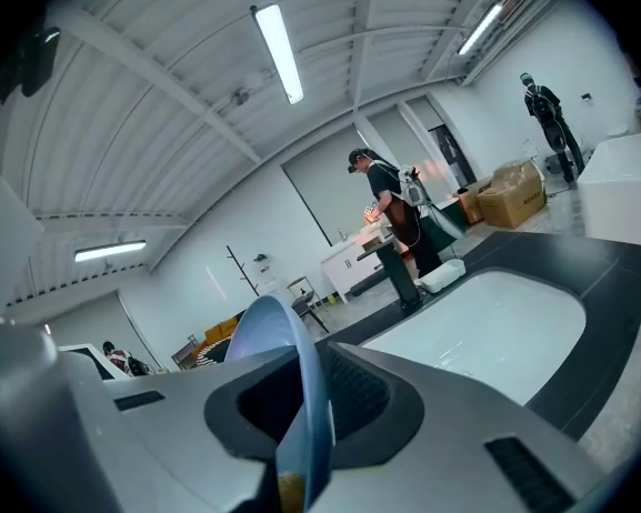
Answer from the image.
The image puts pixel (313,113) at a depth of 7.7 ft.
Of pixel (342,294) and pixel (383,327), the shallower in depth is pixel (383,327).
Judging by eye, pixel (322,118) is 7.9 ft from the camera.
